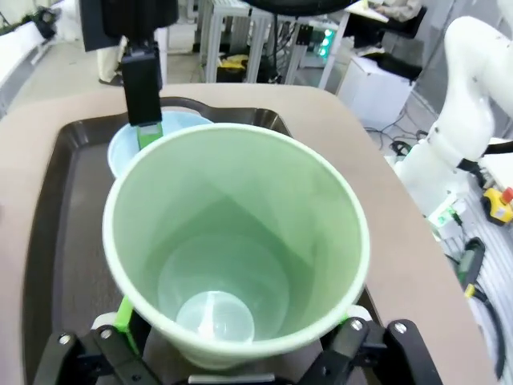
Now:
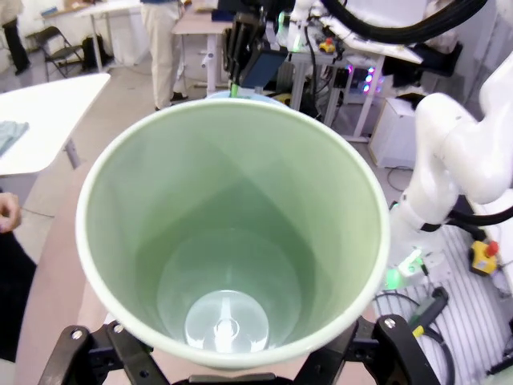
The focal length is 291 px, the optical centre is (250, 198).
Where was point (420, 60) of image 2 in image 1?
[386, 19]
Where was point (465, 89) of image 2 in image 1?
[424, 53]
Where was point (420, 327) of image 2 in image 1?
[470, 285]
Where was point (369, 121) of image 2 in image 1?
[330, 83]
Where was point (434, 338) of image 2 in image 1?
[478, 297]
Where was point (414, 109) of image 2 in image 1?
[379, 67]
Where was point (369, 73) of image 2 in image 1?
[326, 36]
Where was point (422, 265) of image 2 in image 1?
[454, 213]
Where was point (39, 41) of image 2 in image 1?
out of view
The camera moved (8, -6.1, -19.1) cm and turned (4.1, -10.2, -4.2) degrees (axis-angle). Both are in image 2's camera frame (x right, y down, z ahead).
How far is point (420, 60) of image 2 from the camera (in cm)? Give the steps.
Same point in image 1: (386, 19)
Lens distortion: too large to triangulate
Estimated depth: about 166.2 cm
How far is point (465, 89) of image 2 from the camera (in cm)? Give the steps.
Same point in image 1: (424, 53)
Lens distortion: too large to triangulate
Estimated depth: about 248.4 cm
